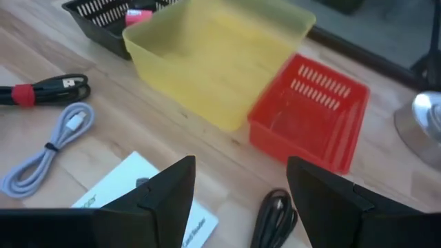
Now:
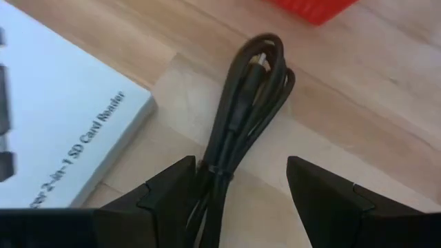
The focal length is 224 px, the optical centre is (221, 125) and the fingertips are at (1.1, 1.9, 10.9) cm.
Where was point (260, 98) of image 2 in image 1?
[281, 223]
